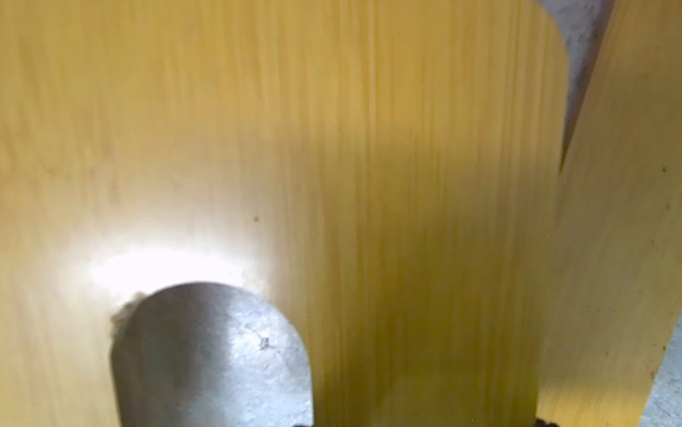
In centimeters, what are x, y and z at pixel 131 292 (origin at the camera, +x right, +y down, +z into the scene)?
(-3.5, 1.2, 8.5)

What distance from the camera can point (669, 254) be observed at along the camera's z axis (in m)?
0.11

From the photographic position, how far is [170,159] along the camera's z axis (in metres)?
0.08

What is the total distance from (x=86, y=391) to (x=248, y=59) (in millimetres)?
65

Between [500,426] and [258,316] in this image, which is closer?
[500,426]

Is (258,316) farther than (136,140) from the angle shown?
Yes

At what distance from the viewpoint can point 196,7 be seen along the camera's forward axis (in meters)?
0.07

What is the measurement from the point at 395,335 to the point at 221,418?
7.2cm

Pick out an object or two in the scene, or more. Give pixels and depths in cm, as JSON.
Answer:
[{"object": "yellow slotted lid", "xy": [184, 113], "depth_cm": 7.5}]

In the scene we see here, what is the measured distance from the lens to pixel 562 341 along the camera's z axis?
0.12 meters

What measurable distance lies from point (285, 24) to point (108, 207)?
0.133ft

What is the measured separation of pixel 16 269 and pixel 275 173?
4.7cm

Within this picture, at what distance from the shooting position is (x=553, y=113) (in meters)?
0.07

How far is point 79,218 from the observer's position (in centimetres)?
8.3

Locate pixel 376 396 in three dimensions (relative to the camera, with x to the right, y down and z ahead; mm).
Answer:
(7, 31, 81)

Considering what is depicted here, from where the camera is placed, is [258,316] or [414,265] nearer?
[414,265]

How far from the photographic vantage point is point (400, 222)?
0.07 m

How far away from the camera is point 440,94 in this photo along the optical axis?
0.07 meters
